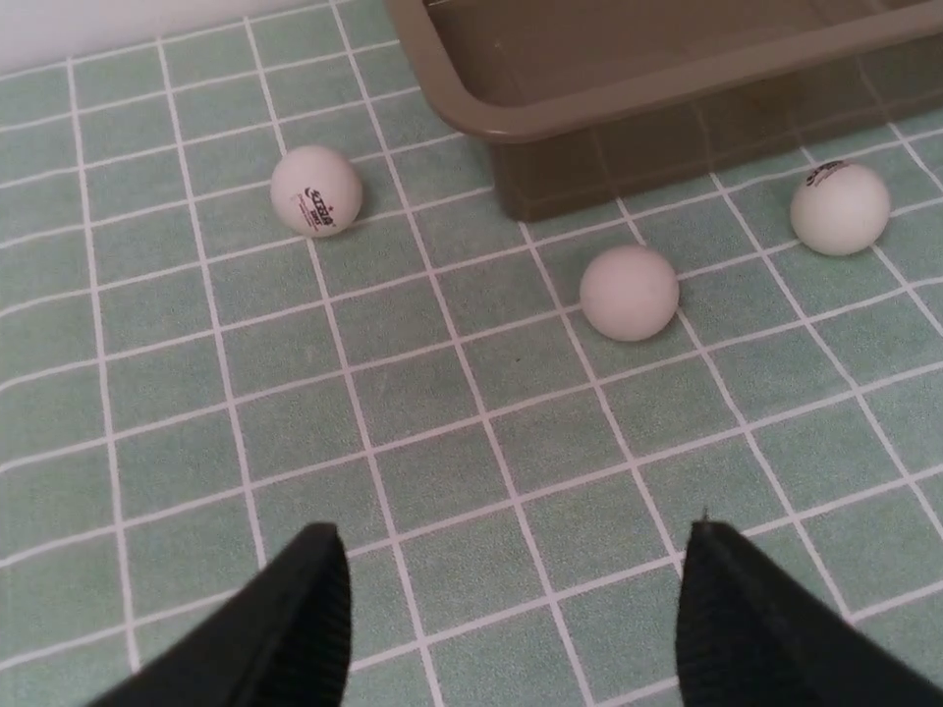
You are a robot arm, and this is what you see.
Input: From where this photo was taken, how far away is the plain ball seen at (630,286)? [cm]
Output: 34.8 centimetres.
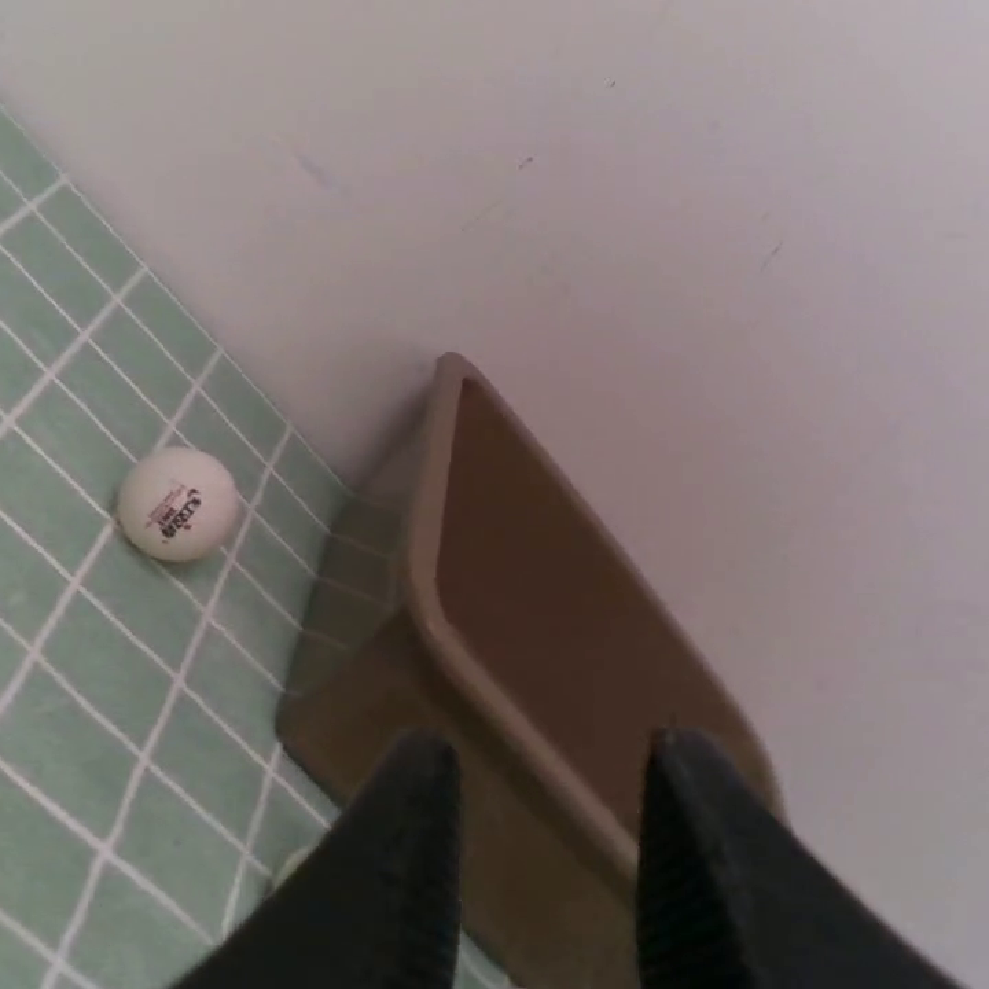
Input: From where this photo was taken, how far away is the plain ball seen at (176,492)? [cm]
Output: 41.9 centimetres.
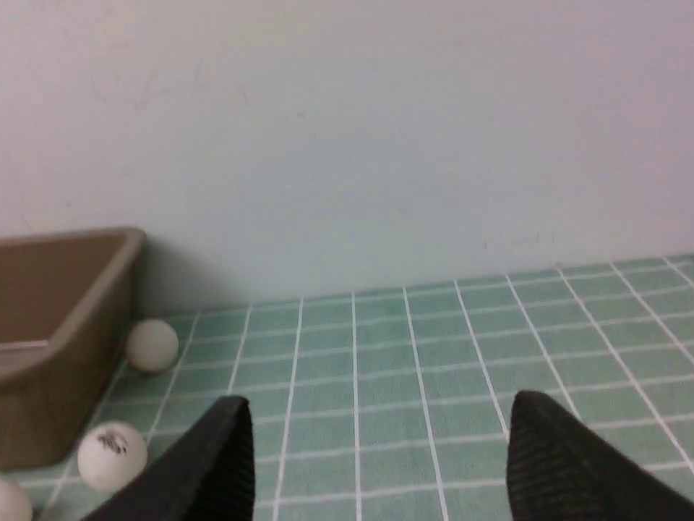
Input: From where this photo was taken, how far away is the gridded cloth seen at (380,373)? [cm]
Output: 49.2 centimetres.
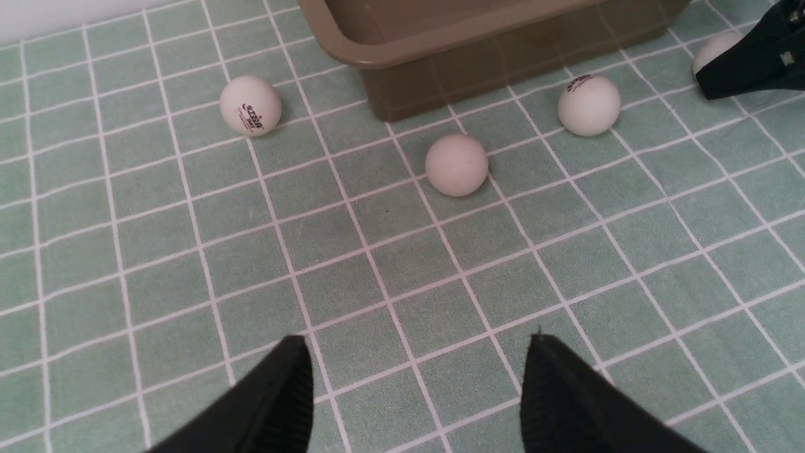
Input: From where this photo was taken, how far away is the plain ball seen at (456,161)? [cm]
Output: 34.7 centimetres.
